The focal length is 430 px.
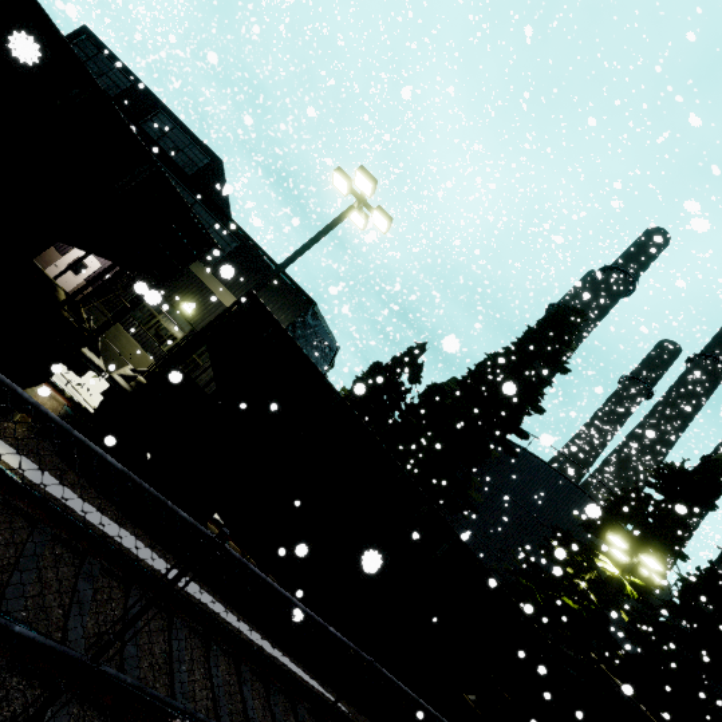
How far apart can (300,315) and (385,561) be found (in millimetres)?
10736

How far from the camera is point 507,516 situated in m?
24.6

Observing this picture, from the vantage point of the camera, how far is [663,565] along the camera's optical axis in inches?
621

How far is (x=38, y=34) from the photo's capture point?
5.67 meters

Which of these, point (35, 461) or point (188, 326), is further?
point (188, 326)

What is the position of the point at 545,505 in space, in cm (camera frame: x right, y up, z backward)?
(1059, -833, -2447)

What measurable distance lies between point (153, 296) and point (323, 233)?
11518 mm

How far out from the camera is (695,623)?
19156 mm

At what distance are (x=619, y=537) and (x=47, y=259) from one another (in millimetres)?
26697

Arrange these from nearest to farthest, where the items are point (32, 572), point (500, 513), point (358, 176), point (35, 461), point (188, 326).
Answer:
point (32, 572) → point (35, 461) → point (358, 176) → point (188, 326) → point (500, 513)

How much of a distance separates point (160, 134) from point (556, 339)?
77.3 feet

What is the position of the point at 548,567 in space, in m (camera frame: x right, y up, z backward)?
(10.22, -11.28, -23.09)

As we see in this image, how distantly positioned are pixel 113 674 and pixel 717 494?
77.3ft

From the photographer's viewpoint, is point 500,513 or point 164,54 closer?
point 164,54

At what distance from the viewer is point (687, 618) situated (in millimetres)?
19268

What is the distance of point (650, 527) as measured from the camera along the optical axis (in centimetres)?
1758

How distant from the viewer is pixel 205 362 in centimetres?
1661

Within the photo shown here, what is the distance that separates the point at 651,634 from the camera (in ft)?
63.1

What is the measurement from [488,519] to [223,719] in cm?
2234

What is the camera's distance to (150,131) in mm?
22385

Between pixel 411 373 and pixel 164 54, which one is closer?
pixel 164 54

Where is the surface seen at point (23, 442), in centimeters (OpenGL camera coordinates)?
(-529, -129, -652)

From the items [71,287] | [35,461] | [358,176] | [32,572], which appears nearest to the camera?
[32,572]
